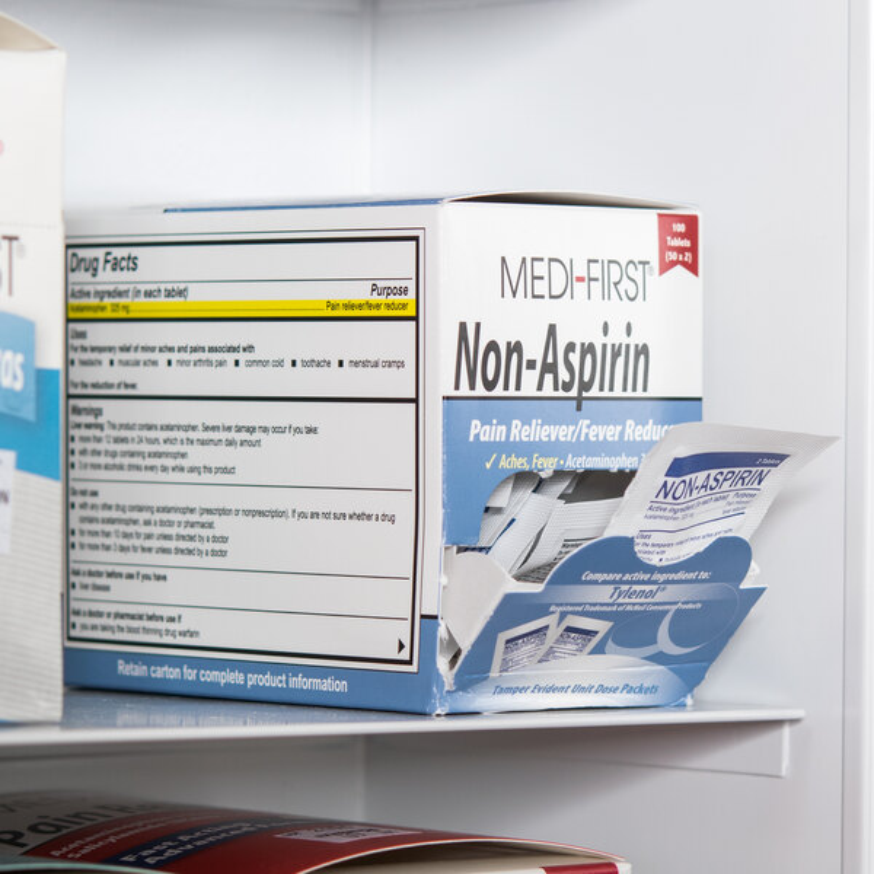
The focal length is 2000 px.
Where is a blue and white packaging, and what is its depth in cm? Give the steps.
Pixel: (367, 443)
Opposite edges: (70, 530), (699, 343)
Apparent span = sqrt((699 - 70)^2 + (530 - 343)^2) = 656 px
Physical span: about 15.8 cm
Depth = focal length * physical span / apparent span = 2000 * 15.8 / 656 = 48.2 cm
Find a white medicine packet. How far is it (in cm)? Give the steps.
Pixel: (707, 487)
Opposite edges: (605, 536), (832, 437)
Apparent span = sqrt((832 - 605)^2 + (536 - 437)^2) = 248 px
Physical span: about 5.9 cm
Depth = focal length * physical span / apparent span = 2000 * 5.9 / 248 = 47.6 cm
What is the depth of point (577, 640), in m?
0.478
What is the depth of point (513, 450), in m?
0.475
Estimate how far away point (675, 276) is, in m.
0.499
